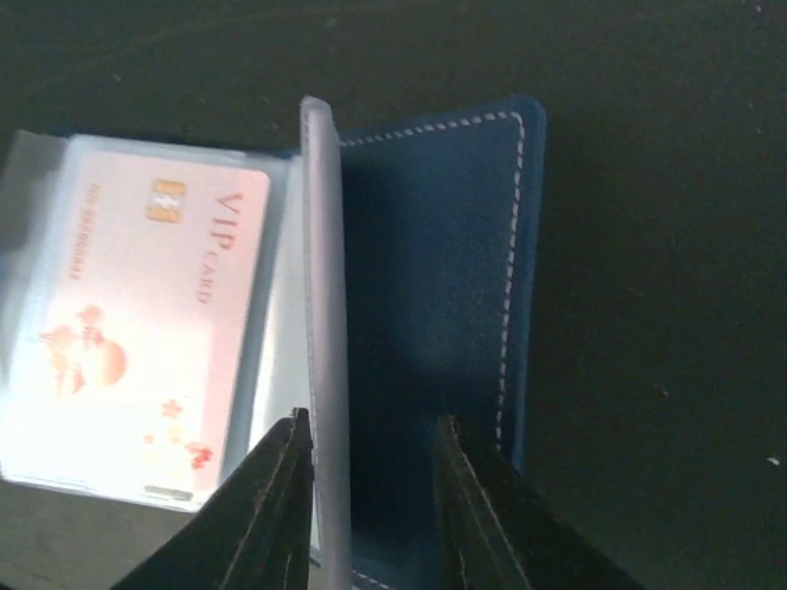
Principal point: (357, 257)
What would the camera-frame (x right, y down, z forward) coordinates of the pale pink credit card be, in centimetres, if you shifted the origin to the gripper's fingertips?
-5.9, -1.9, 4.9
